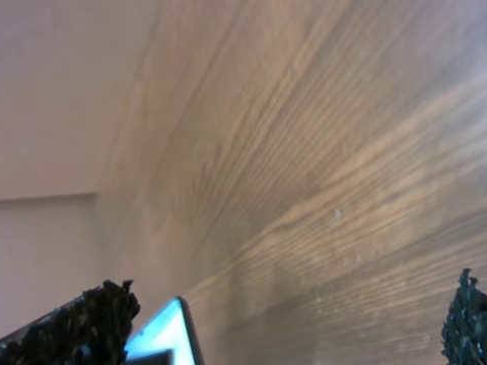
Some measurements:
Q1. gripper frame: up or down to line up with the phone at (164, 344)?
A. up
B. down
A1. B

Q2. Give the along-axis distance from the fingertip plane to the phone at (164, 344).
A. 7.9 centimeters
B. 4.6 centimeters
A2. A

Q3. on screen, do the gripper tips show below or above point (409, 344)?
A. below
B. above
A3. B

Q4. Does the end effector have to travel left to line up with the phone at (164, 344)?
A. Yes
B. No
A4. A

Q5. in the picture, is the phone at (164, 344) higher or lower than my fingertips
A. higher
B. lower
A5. B

